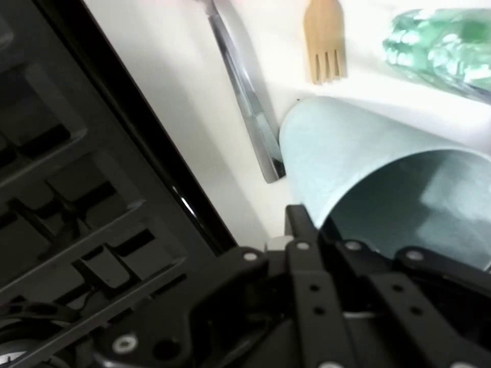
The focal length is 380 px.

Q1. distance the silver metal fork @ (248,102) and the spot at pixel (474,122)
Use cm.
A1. It comes to 19.9 centimeters.

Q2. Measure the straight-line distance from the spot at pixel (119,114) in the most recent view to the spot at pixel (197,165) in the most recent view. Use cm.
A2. Around 6.0 centimeters, point to point.

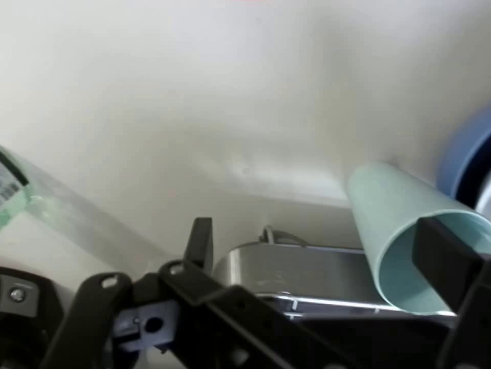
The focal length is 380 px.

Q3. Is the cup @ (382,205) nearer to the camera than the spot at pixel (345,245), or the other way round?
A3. It's the cup @ (382,205).

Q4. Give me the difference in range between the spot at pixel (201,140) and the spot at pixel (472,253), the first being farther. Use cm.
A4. 22.2 centimeters.

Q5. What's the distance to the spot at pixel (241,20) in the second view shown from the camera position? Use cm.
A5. Close to 30.7 centimeters.

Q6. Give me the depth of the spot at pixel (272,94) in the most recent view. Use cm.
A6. Somewhere near 33.4 centimeters.

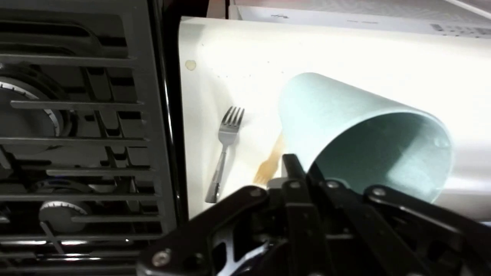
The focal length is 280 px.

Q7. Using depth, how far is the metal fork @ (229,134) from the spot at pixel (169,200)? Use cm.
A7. roughly 13.4 centimeters

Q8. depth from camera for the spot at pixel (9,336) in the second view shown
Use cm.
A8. Estimated at 36.1 centimeters.

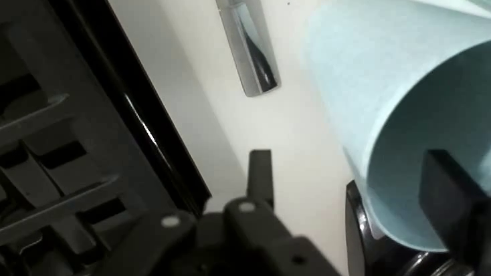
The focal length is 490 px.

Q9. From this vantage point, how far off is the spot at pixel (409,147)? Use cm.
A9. Estimated at 25.0 centimeters.

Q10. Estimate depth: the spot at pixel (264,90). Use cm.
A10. I'd say 27.9 centimeters.

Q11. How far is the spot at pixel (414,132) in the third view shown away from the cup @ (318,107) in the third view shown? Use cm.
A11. I get 6.8 centimeters.

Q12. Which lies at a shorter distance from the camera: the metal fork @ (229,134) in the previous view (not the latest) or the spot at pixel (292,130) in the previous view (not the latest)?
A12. Going with the spot at pixel (292,130) in the previous view (not the latest).

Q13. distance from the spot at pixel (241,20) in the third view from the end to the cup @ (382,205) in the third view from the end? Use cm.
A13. Roughly 18.4 centimeters.

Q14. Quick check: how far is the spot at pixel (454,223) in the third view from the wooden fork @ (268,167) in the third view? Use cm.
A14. Around 32.4 centimeters, point to point.

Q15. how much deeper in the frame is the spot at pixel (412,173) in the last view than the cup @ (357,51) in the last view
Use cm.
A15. About 3.4 centimeters.

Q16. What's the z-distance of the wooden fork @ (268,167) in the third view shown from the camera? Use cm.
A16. The wooden fork @ (268,167) in the third view shown sits about 42.1 centimeters away.

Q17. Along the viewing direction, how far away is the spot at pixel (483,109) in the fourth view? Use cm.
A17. It's about 22.5 centimeters away.

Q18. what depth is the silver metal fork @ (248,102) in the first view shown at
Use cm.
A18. I'd estimate 24.6 centimeters.

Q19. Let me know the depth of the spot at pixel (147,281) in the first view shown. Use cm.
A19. Somewhere near 24.7 centimeters.

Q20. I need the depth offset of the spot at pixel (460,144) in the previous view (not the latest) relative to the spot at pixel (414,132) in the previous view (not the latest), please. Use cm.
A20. It's 22.5 centimeters deeper.

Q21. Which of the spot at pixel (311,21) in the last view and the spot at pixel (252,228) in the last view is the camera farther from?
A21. The spot at pixel (311,21) in the last view, it's more distant.

